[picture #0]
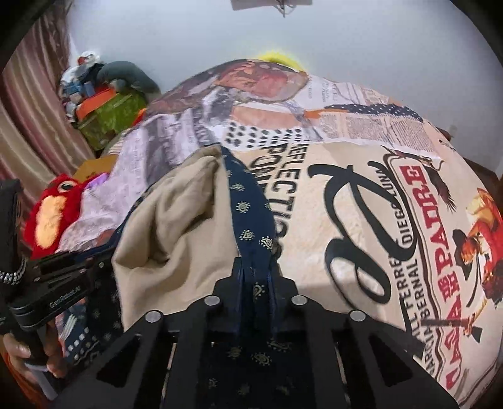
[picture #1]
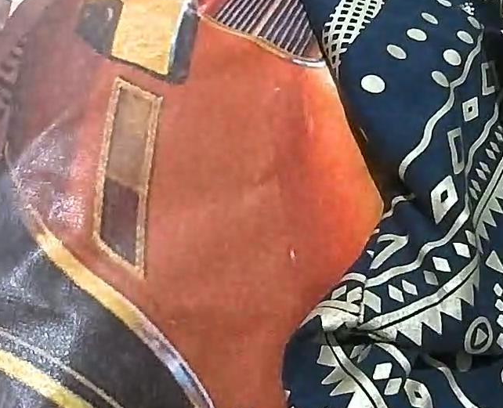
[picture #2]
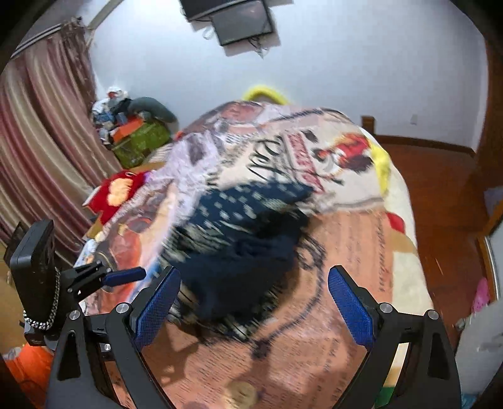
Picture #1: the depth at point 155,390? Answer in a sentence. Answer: The distance between the lens and point 155,390 is 106 mm.
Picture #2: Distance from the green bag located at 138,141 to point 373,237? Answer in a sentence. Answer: A string stretched from point 373,237 to the green bag located at 138,141 would measure 1777 mm.
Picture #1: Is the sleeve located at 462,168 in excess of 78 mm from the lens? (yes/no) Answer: yes
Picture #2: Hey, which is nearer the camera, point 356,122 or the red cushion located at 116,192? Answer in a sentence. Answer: In the comparison between point 356,122 and the red cushion located at 116,192, the closer to the camera is the red cushion located at 116,192.
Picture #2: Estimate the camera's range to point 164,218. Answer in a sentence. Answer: Point 164,218 has a depth from the camera of 536 mm.
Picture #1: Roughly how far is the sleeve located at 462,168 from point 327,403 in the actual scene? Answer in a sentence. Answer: The distance separating the sleeve located at 462,168 and point 327,403 is roughly 82 mm.
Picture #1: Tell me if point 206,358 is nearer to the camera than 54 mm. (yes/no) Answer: no
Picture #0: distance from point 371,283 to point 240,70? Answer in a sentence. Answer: Between point 371,283 and point 240,70, the distance is 437 mm.
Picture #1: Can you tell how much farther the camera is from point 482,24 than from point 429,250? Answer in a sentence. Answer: The additional distance from the camera to point 482,24, beyond point 429,250, is 61 mm.
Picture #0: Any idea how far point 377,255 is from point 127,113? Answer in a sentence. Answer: The real-world distance between point 377,255 and point 127,113 is approximately 1545 mm.
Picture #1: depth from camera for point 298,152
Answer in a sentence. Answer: In camera coordinates, point 298,152 has a depth of 143 mm.
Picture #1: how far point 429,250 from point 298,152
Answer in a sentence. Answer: As the crow flies, point 429,250 to point 298,152 is 48 mm.
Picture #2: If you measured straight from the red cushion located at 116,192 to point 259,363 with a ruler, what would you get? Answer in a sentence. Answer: The real-world distance between the red cushion located at 116,192 and point 259,363 is approximately 821 mm.
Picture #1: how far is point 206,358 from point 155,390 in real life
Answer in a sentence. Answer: The distance of point 155,390 from point 206,358 is about 15 mm.
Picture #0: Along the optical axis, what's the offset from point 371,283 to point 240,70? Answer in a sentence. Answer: Behind point 371,283, at a greater camera distance, sits point 240,70, by 227 mm.
